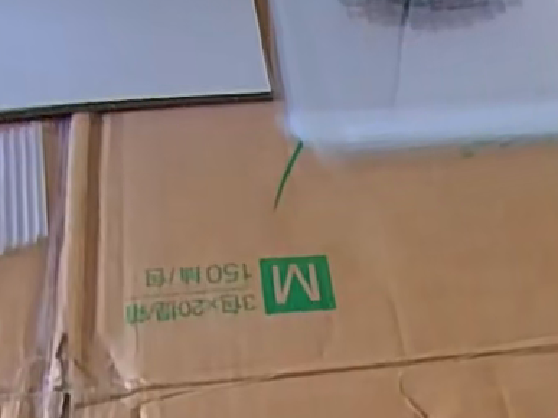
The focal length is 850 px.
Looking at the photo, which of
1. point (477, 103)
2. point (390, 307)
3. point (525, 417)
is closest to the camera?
point (525, 417)

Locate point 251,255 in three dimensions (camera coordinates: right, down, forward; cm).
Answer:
(-1.4, 2.3, 42.1)

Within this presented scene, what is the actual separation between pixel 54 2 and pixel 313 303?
285 mm

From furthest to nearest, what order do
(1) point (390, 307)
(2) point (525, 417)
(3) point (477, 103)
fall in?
(3) point (477, 103) > (1) point (390, 307) > (2) point (525, 417)

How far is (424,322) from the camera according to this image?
0.394m

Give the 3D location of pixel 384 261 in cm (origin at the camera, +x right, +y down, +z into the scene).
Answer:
(5.2, 2.6, 41.9)

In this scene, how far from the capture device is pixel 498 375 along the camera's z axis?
37.5 cm

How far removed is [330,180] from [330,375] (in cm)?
12.0

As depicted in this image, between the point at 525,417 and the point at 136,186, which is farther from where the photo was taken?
the point at 136,186

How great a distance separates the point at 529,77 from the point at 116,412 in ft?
1.036

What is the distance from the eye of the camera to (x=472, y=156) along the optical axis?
0.471 meters

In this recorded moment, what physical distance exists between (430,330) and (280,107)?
16.6cm

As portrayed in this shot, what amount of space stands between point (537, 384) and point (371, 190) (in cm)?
13.6

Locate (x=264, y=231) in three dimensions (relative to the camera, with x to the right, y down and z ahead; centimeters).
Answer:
(-0.7, 1.1, 43.2)

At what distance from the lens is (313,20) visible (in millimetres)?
540

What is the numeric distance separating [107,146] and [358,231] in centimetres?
14.8

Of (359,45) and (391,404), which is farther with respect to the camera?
(359,45)

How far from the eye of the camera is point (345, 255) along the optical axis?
0.421 m

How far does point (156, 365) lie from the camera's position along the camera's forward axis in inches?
14.93

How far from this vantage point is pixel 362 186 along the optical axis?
453 mm

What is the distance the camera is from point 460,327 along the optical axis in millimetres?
392

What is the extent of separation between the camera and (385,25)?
540 millimetres

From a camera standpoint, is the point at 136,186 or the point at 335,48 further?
the point at 335,48
